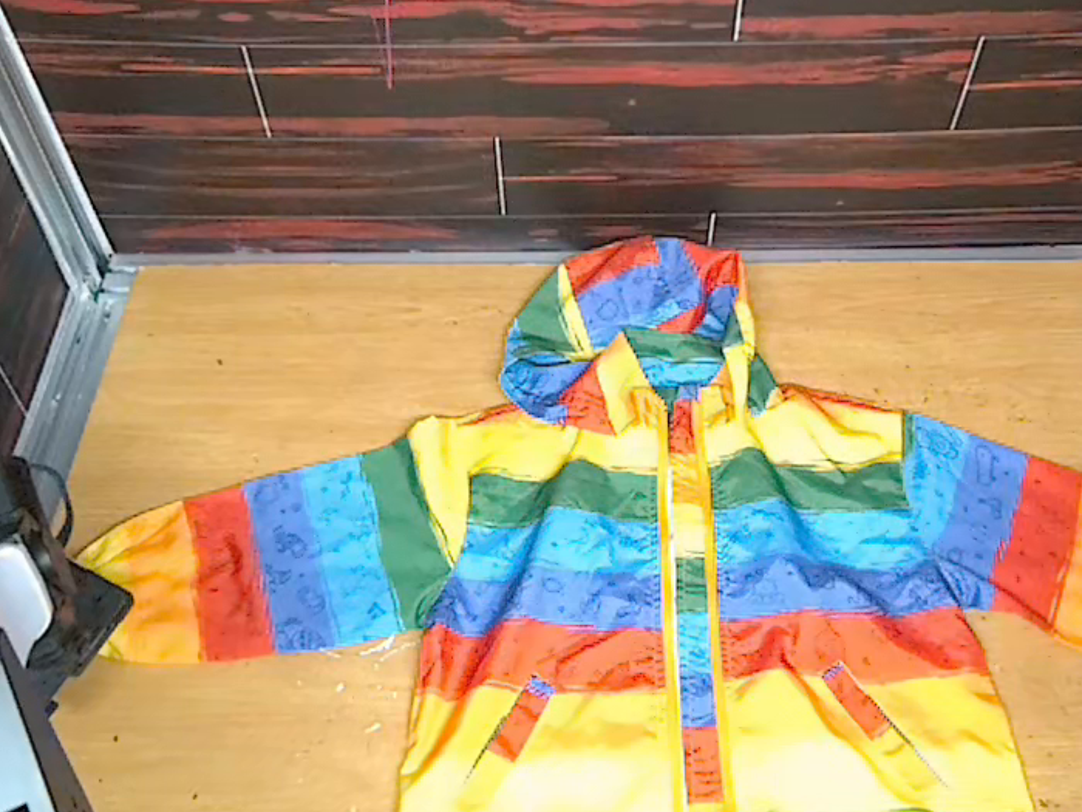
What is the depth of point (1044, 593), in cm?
97.1
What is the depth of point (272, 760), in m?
0.90
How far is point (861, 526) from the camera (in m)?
1.01
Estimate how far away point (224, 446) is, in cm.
108.4
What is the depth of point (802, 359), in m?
1.15
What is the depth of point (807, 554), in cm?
98.9
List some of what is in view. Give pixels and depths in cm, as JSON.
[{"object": "rainbow striped zip jacket", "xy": [683, 644], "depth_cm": 94.4}]
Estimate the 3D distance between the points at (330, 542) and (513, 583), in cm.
17.3
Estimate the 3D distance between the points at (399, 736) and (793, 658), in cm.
32.5
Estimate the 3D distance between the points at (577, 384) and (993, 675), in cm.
44.5
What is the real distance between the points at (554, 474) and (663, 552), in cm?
12.5
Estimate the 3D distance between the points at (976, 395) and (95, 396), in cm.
87.1
